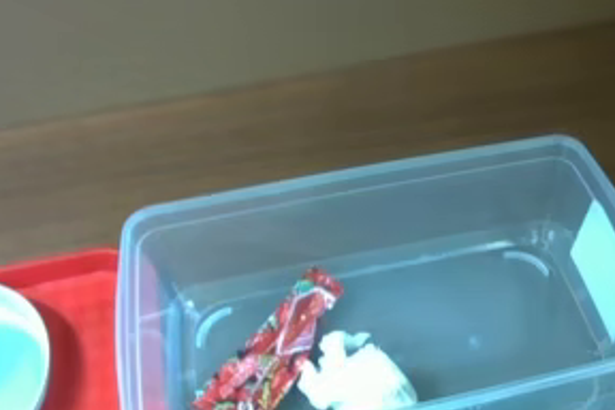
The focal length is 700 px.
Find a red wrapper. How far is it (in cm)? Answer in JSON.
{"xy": [248, 389], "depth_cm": 46.0}
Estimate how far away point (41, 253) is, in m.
0.556
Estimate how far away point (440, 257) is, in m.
0.539
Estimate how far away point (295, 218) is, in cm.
47.3
